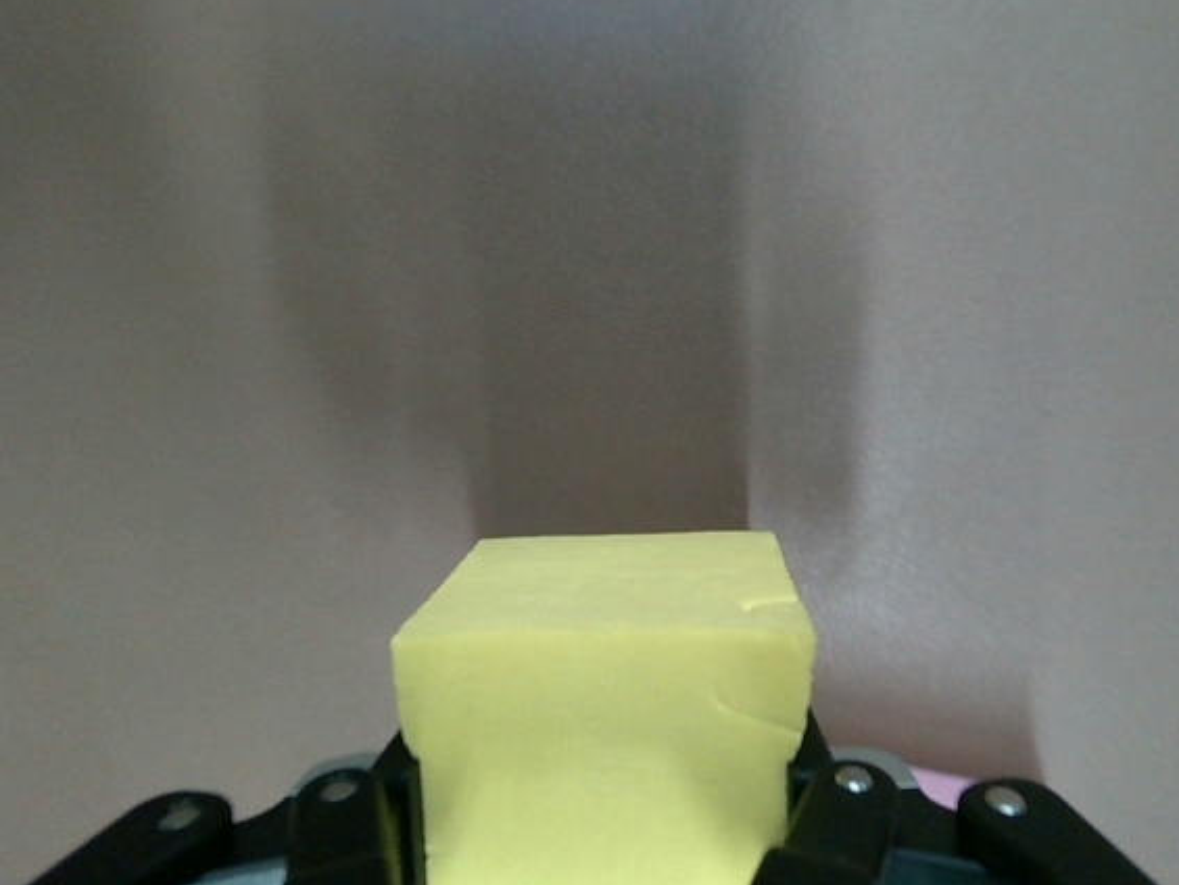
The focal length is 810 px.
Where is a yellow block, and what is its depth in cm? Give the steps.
Position in the image: (606, 691)
Edge pixels: (401, 716), (804, 716)
Size in pixels = 804 - 401 = 403 px
Physical size ~ 5.9 cm
Distance = focal length * physical size / size in pixels = 810 * 5.9 / 403 = 11.9 cm
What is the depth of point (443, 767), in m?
0.117
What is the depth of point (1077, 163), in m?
0.189
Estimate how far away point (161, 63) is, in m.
0.199
